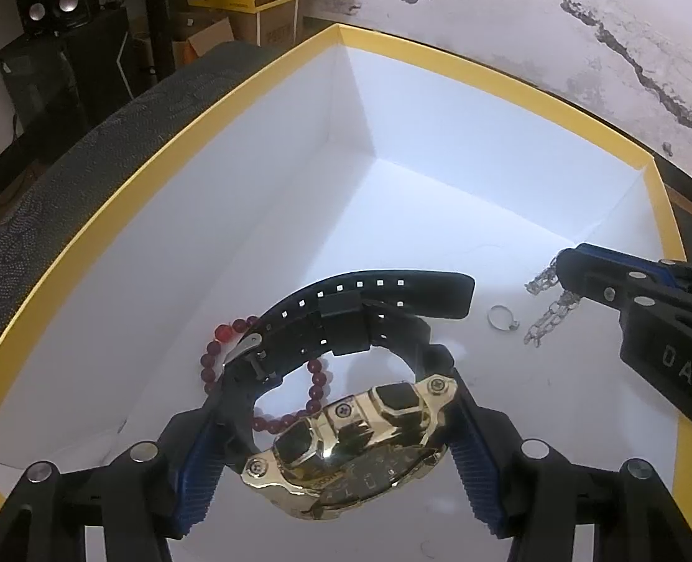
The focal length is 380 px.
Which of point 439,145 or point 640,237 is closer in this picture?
point 640,237

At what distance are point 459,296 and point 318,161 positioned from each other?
0.196 m

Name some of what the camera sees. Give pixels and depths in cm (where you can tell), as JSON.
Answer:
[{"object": "silver chain", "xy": [551, 319]}, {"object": "small silver ring", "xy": [500, 320]}, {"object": "red bead bracelet", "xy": [317, 379]}, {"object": "black strap", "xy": [343, 320], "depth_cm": 11.7}]

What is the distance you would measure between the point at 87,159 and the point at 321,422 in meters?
0.327

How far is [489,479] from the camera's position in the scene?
69 millimetres

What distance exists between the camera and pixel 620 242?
215 millimetres

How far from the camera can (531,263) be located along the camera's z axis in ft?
0.855

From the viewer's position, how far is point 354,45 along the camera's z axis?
0.226m

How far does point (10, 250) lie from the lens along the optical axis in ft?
0.692

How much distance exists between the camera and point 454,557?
0.494 ft

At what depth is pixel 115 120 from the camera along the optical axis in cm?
30.3

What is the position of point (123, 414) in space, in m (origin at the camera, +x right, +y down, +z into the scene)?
(-0.115, 0.070, 0.165)

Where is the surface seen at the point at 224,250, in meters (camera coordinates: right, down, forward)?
(-0.071, -0.018, 0.215)

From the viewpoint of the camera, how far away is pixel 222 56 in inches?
15.51

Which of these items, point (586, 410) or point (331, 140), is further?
point (331, 140)

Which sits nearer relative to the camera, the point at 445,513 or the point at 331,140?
the point at 445,513

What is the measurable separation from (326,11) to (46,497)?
5.691 feet
